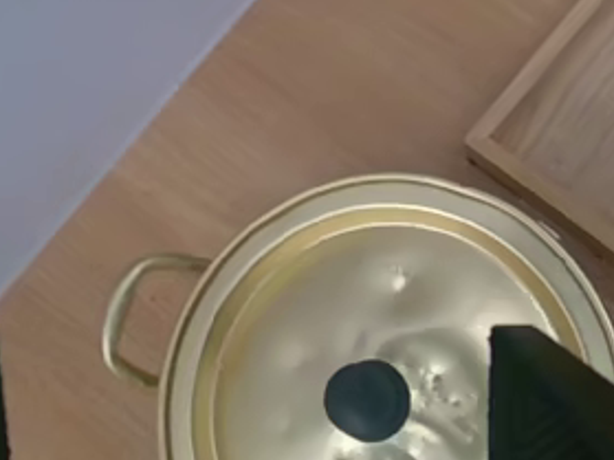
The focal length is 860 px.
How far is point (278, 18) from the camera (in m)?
0.446
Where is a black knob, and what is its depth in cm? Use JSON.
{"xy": [366, 395], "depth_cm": 27.5}
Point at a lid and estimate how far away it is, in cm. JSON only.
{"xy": [331, 351], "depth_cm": 31.0}
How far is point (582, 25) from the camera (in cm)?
37.8
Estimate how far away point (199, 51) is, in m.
0.450
